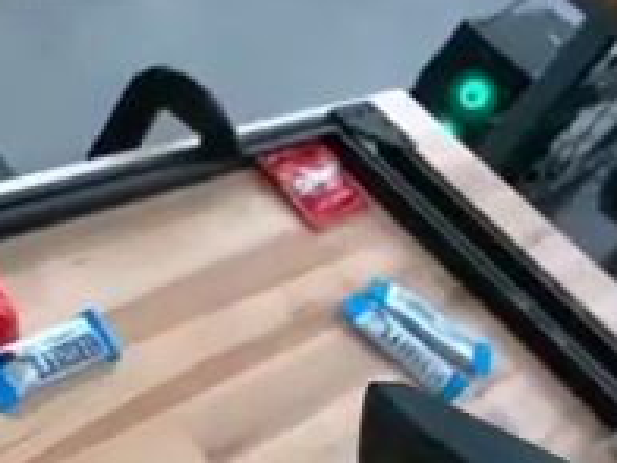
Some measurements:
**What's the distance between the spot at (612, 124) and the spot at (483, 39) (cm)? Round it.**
Approximately 71 cm.

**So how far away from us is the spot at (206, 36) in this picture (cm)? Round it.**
Maybe 295 cm.

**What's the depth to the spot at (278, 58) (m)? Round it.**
That's 3.08 m.

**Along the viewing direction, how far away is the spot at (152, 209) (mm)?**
That's 701 mm.

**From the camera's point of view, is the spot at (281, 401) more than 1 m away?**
no

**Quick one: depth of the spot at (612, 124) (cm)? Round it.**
295 cm.

